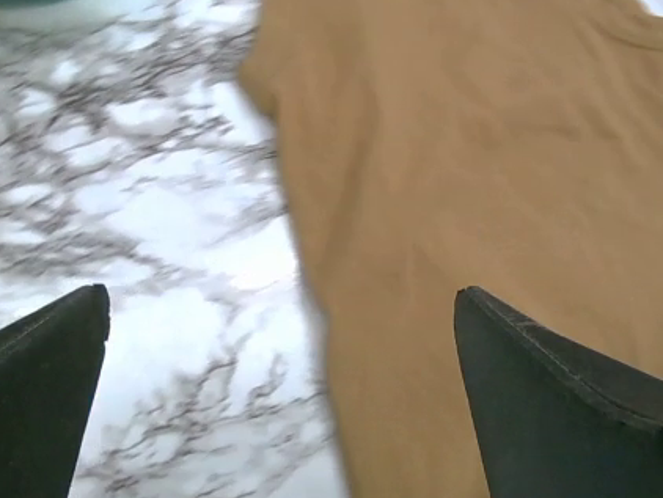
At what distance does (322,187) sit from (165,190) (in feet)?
0.293

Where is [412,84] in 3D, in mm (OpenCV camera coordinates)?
(51, -106, 392)

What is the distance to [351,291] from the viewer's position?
348 mm

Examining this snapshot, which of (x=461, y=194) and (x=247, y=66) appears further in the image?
(x=461, y=194)

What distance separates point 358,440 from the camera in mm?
336

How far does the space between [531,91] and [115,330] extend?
314 millimetres

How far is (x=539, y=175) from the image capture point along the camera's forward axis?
416mm

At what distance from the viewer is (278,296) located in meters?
0.344

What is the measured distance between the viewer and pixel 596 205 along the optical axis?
428mm

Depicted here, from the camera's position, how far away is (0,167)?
12.10 inches

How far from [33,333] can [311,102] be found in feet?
0.914

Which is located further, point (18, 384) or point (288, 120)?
point (288, 120)

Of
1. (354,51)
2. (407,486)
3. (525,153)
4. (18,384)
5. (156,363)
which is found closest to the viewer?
(18,384)

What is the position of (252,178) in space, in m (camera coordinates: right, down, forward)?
(-0.046, -0.041, 0.353)

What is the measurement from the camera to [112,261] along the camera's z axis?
31.7 centimetres

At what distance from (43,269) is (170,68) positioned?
5.28 inches

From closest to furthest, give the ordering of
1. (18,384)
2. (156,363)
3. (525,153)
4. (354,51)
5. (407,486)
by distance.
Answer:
(18,384), (156,363), (407,486), (354,51), (525,153)

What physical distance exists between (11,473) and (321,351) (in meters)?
0.250

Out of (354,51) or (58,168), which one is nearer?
(58,168)

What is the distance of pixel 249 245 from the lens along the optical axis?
1.129ft

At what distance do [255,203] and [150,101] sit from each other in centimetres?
8.3

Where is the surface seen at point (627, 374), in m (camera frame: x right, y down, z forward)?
(0.045, 0.019, 0.095)

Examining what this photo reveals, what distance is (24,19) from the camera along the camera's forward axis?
32.6cm
